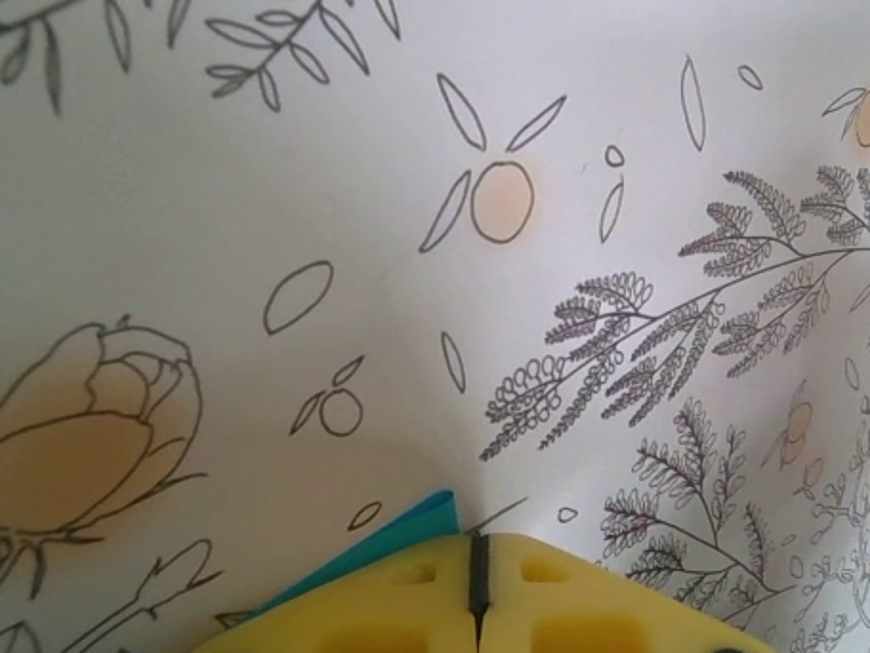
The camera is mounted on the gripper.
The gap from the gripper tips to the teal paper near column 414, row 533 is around 1.2 centimeters.
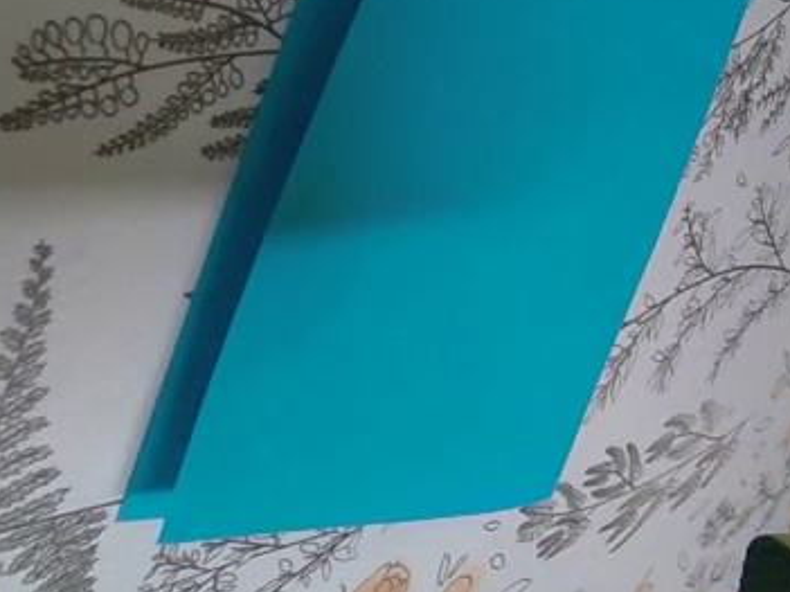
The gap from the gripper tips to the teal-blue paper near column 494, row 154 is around 6.3 centimeters.
